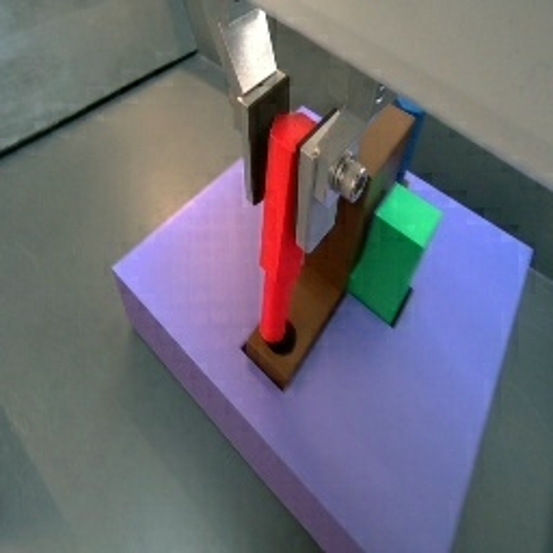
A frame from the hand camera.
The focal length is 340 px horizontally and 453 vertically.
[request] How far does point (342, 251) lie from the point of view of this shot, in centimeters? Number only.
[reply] 20.4
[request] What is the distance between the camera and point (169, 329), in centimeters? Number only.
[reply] 21.0
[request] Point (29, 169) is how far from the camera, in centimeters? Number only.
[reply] 35.4
